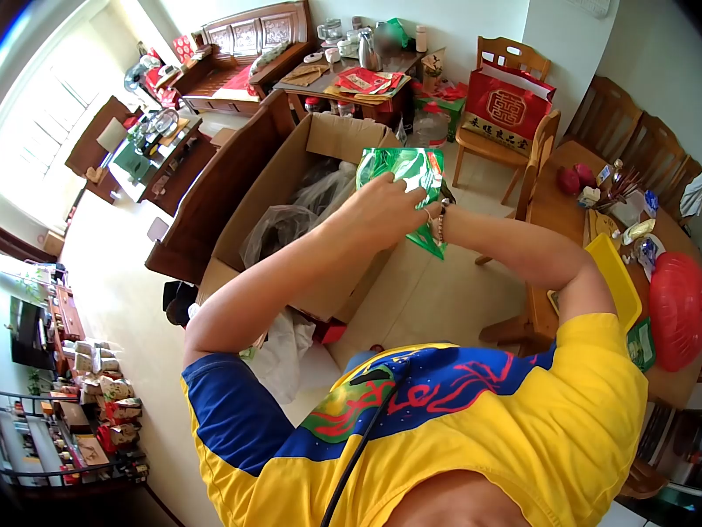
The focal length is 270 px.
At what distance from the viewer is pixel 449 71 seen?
1418 mm

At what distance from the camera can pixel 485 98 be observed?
983 millimetres

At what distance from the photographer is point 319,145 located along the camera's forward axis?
0.972 meters

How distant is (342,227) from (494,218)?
0.657 ft

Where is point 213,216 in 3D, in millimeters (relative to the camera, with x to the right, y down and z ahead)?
(-475, -164, 832)

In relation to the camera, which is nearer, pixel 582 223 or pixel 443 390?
pixel 443 390

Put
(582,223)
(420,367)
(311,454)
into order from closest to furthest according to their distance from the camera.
(311,454) < (420,367) < (582,223)

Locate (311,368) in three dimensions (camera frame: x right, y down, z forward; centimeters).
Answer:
(-17.6, 46.5, 112.3)

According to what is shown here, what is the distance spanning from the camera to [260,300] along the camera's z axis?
0.920 feet

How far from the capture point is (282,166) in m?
0.932

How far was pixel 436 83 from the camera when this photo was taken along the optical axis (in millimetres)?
1443

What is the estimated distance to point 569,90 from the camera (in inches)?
34.18

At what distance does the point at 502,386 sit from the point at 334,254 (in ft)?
0.818

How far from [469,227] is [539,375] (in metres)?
0.207

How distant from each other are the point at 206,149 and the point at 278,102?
4.861ft

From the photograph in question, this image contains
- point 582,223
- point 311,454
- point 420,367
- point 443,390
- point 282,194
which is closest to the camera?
point 311,454

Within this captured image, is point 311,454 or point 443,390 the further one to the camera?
point 443,390

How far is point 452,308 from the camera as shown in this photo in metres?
1.394

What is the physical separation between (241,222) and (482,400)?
844mm

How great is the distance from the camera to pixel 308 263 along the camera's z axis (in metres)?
0.283

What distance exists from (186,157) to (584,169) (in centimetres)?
261.9

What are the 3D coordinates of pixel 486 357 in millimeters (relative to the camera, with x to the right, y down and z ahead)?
(196, 137, 338)
